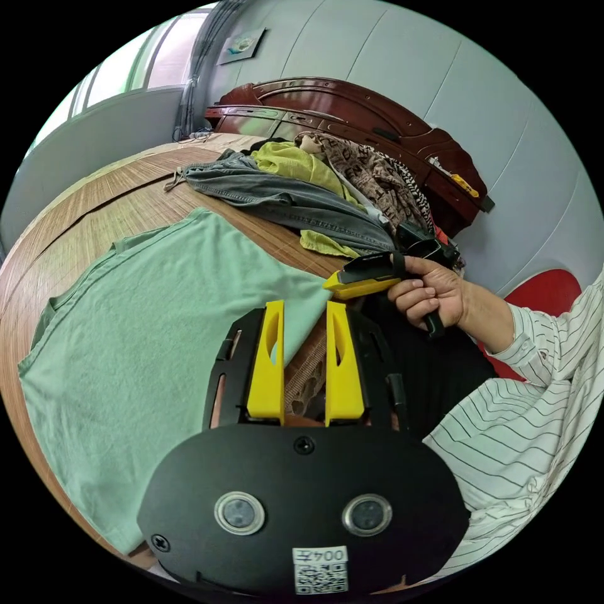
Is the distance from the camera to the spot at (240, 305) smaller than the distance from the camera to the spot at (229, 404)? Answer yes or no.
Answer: No
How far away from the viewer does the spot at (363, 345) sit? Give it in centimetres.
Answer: Approx. 8.9 centimeters
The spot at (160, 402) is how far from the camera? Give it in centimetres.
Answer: Approx. 15.6 centimeters
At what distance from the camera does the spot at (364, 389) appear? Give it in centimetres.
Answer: Approx. 7.0 centimeters
